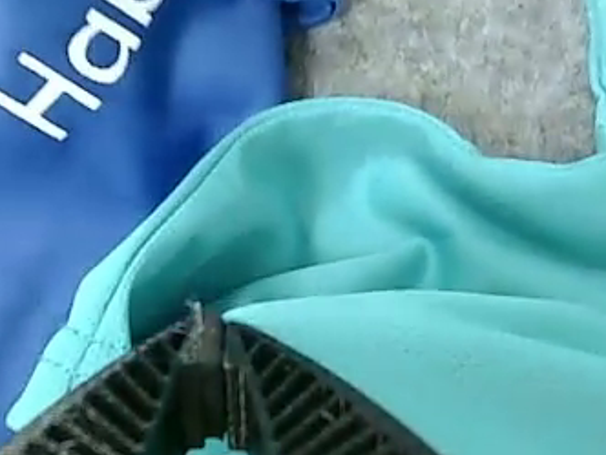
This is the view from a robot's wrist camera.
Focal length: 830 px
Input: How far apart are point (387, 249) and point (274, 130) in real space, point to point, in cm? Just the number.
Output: 3.4
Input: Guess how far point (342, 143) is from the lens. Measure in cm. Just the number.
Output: 16.9
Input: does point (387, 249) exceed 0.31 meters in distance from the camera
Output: Nope
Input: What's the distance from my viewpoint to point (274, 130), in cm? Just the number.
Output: 16.3
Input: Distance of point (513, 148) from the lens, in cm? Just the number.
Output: 19.7
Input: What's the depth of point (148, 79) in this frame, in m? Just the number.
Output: 0.182
